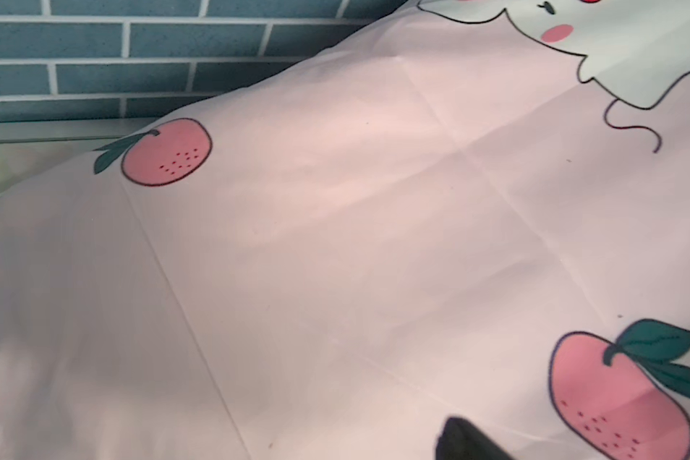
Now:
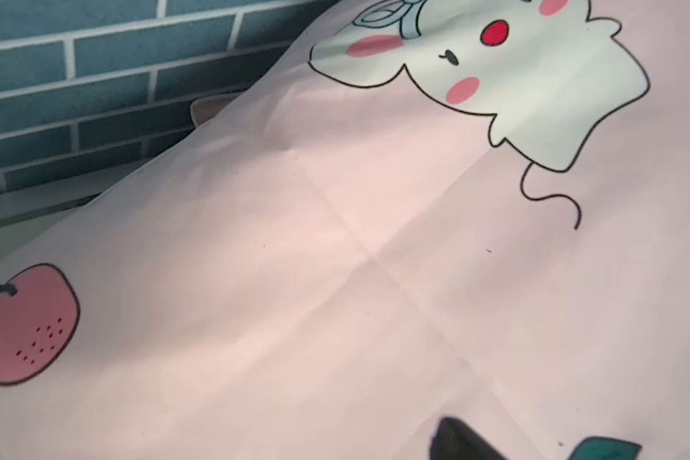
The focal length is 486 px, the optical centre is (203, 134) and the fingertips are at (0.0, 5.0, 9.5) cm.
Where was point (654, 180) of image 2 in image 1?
out of view
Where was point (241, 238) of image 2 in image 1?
[348, 114]
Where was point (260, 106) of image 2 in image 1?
[371, 34]
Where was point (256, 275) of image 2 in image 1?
[358, 143]
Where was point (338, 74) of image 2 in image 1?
[444, 11]
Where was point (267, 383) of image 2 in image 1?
[360, 220]
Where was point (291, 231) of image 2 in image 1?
[392, 117]
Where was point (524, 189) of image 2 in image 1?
[607, 119]
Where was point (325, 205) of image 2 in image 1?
[423, 103]
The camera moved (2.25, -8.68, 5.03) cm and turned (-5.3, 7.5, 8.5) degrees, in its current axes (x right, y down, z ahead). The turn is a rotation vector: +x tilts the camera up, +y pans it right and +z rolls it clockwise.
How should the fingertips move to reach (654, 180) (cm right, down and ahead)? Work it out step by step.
In image 1: out of view, so can't triangulate
Depth ≈ 22.6 cm
Right of the camera ≈ 21.1 cm
Down from the camera ≈ 2.0 cm
Offset = (right, down, depth) − fingertips = (21.1, 2.0, 22.6) − (0.0, 5.0, 9.5) = (21.1, -3.0, 13.1) cm
Between the fingers? no
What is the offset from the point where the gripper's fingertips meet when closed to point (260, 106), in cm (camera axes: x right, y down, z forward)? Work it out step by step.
In image 1: (371, 34)
Lens distortion: small
With the camera's turn undone = (371, 34) rotated by (5.3, -7.5, -8.5) degrees = (286, -29)
Parallax in y = -29 − 106 = -135 px
Pixels from centre = -29 − 134 = -163 px
Depth = (focal length × move down − pixels from centre × move ahead) / parallax = (486 × (-8.68) − (-163) × 5.03) / (-135) = (-4218.48 − (-819.89)) / (-135) = -3398.59 / (-135) = 25.2 cm
Right of the camera ≈ 3.0 cm
Down from the camera ≈ -1.3 cm
Offset = (right, down, depth) − fingertips = (3.0, -1.3, 25.2) − (0.0, 5.0, 9.5) = (3.0, -6.3, 15.7) cm
Between the fingers? no
